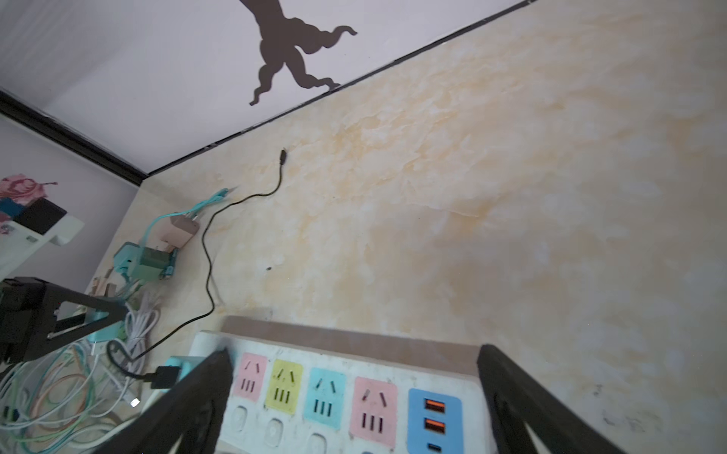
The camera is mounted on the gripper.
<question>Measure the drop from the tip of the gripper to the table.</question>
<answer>139 millimeters.</answer>
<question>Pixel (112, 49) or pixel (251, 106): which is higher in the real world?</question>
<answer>Pixel (112, 49).</answer>
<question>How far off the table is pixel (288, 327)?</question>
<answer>0 millimeters.</answer>
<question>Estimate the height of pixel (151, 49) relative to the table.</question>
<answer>175 millimeters.</answer>
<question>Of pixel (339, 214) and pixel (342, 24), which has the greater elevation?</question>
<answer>Pixel (342, 24).</answer>
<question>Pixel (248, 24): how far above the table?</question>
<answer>126 millimeters.</answer>
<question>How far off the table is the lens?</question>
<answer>234 millimeters.</answer>
